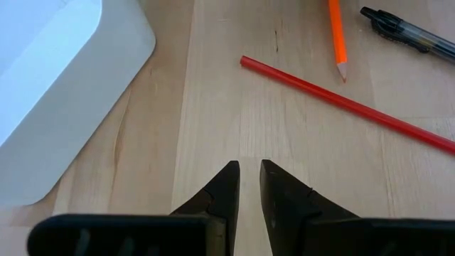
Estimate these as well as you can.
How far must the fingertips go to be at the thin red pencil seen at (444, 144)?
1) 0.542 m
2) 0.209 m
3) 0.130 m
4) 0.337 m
3)
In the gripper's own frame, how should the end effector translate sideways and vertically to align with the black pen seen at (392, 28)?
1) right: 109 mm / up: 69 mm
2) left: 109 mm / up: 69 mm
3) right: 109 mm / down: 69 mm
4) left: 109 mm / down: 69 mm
1)
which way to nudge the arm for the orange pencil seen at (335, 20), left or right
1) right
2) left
1)
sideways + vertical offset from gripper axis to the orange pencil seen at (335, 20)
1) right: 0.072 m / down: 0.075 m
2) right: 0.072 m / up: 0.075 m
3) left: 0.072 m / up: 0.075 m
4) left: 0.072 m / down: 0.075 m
2)
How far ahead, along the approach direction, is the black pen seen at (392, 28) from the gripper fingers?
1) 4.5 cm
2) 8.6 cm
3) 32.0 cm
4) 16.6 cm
2)
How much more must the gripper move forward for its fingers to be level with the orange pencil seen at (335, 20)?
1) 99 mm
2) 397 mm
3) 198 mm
1)
